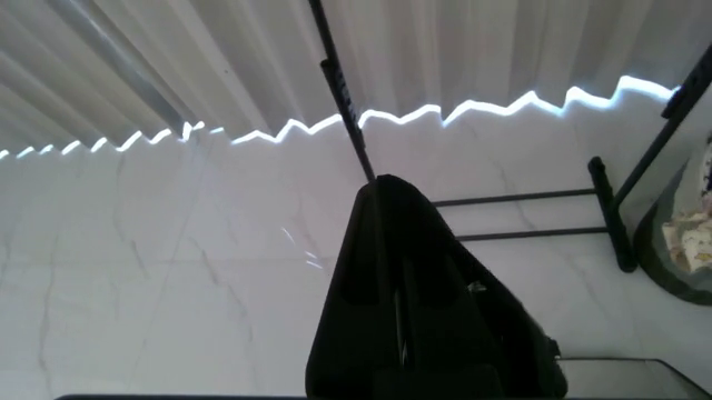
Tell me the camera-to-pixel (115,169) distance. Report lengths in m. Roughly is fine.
Approximately 1.8 m.

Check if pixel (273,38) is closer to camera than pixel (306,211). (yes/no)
Yes.

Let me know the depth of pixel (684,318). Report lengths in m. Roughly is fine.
Approximately 1.0 m.

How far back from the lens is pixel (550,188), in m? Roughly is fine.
Approximately 1.3 m.

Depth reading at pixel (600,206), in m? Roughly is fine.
Approximately 1.2 m.

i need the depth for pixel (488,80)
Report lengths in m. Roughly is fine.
Approximately 1.3 m.

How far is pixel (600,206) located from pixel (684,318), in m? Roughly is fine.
Approximately 0.4 m.

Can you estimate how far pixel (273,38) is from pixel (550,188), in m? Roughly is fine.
Approximately 1.1 m.

